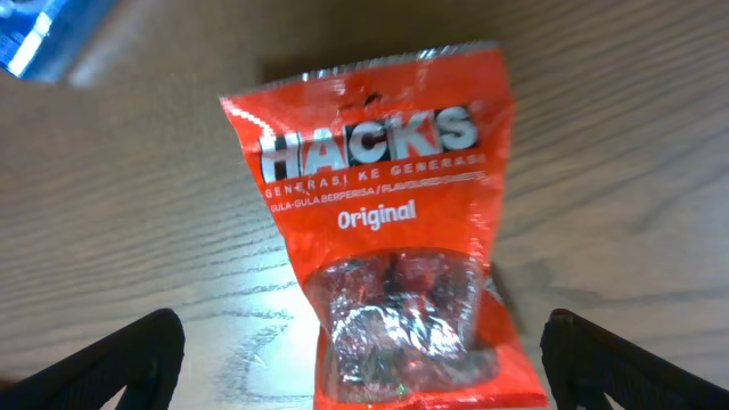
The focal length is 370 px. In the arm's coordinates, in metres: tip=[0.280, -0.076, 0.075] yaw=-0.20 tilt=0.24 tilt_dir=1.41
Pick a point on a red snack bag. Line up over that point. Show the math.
Red snack bag: pixel (373, 137)
Where the gripper would land: (362, 268)
Gap right in the picture ≈ 0.003 m
Gap up in the picture ≈ 0.050 m
Picture right, in the arm's axes = (cos(yaw), sin(yaw)) = (cos(-0.20), sin(-0.20)) = (0.980, -0.199)
Picture up, in the arm's axes = (-sin(yaw), cos(yaw)) = (0.199, 0.980)
Move = gap right × picture right + gap up × picture up = 0.003 × (0.980, -0.199) + 0.050 × (0.199, 0.980) = (0.013, 0.048) m
Target = tip + move = (0.280, -0.076) + (0.013, 0.048) = (0.293, -0.028) m
Distance to move = √(0.013² + 0.048²) = 0.050 m
Lined up to begin with (within 0.02 m)? 0.050 ≥ 0.02, so no
